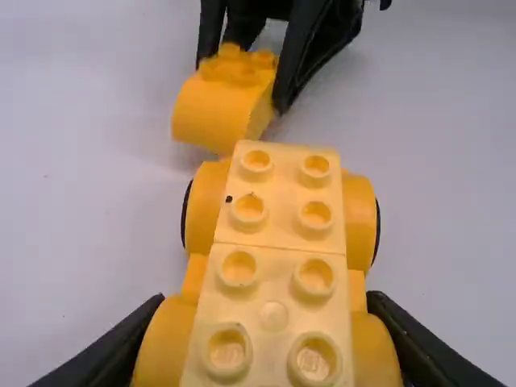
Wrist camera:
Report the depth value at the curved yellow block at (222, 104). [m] That's 0.119 m.
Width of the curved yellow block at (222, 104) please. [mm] It measures about 39 mm.
